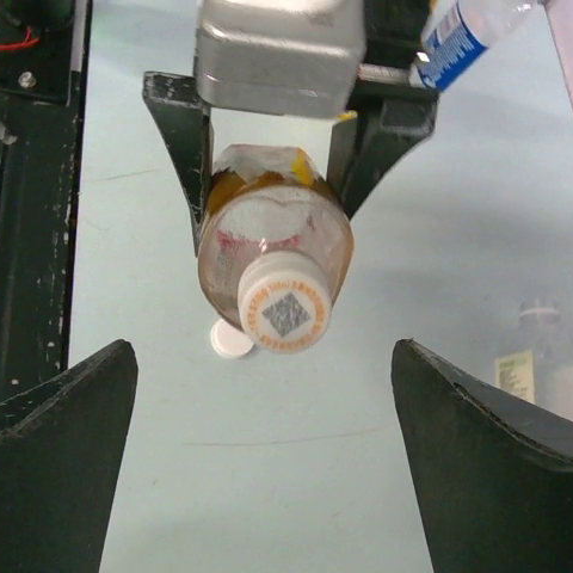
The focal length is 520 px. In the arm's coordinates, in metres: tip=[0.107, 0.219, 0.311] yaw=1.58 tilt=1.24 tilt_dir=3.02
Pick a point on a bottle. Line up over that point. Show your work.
Bottle: pixel (276, 229)
Spot straight below the gripper: (139, 426)
Error right in the picture ≈ 0.013 m
Error up in the picture ≈ 0.051 m
Picture right, in the arm's axes = (cos(yaw), sin(yaw)) = (cos(1.58), sin(1.58)) = (-0.009, 1.000)
Picture up, in the arm's axes = (-sin(yaw), cos(yaw)) = (-1.000, -0.009)
Move = error right × picture right + error up × picture up = 0.013 × (-0.009, 1.000) + 0.051 × (-1.000, -0.009) = (-0.051, 0.013) m
Goal = tip + move = (0.107, 0.219) + (-0.051, 0.013) = (0.056, 0.232) m
Length of the move = √((-0.051)² + 0.013²) = 0.053 m
Already lined up (within 0.02 m)? 0.053 ≥ 0.02, so no
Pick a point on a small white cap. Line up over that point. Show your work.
Small white cap: pixel (229, 343)
Spot straight below the gripper: (139, 426)
Error right in the picture ≈ 0.073 m
Error up in the picture ≈ 0.073 m
Picture right, in the arm's axes = (cos(yaw), sin(yaw)) = (cos(1.58), sin(1.58)) = (-0.009, 1.000)
Picture up, in the arm's axes = (-sin(yaw), cos(yaw)) = (-1.000, -0.009)
Move = error right × picture right + error up × picture up = 0.073 × (-0.009, 1.000) + 0.073 × (-1.000, -0.009) = (-0.074, 0.072) m
Goal = tip + move = (0.107, 0.219) + (-0.074, 0.072) = (0.033, 0.291) m
Length of the move = √((-0.074)² + 0.072²) = 0.103 m
Already lined up (within 0.02 m)? 0.103 ≥ 0.02, so no
